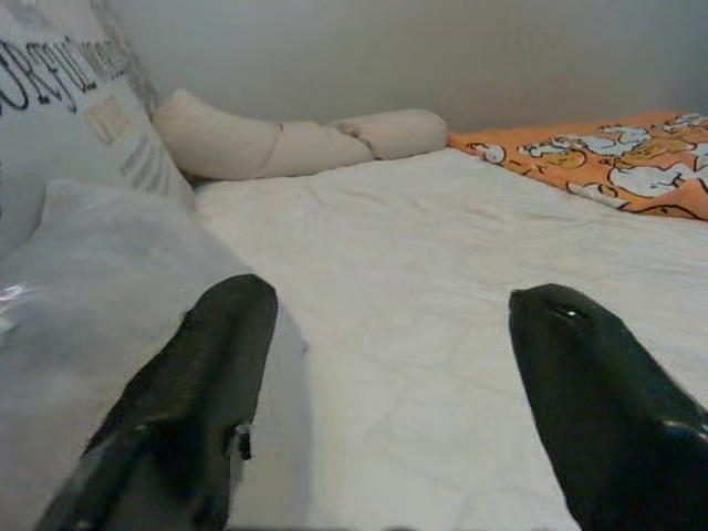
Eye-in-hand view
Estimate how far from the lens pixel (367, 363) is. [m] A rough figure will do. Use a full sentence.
From the viewpoint of this photo, pixel (367, 363) is 0.47 m away.
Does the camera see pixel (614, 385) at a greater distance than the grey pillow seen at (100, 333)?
no
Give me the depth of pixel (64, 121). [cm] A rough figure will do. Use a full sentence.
The estimated depth of pixel (64, 121) from the camera is 45 cm.
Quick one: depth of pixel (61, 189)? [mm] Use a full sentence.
Pixel (61, 189) is at a depth of 343 mm.
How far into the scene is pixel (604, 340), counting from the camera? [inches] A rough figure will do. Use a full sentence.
Relative to the camera, pixel (604, 340) sits at a depth of 3 in.
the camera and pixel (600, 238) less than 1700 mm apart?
yes
